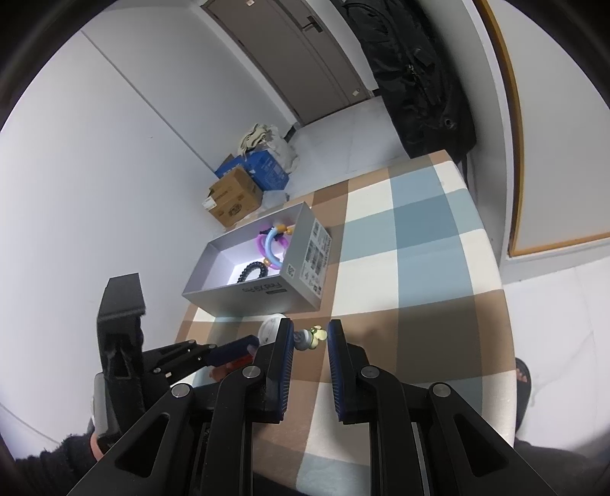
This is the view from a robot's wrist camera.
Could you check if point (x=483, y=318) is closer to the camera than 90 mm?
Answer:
no
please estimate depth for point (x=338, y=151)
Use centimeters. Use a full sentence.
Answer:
From where the picture was taken, point (x=338, y=151) is about 143.2 cm away.
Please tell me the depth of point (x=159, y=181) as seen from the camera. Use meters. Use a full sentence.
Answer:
Point (x=159, y=181) lies at roughly 0.998 m from the camera.
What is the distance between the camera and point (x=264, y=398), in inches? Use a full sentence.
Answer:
Point (x=264, y=398) appears at a camera distance of 2.6 in.
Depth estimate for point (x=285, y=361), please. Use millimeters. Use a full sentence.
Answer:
Seen from the camera, point (x=285, y=361) lies at a depth of 82 mm.
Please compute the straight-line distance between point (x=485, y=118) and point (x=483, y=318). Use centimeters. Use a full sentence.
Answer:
Between point (x=485, y=118) and point (x=483, y=318), the distance is 34.7 cm.
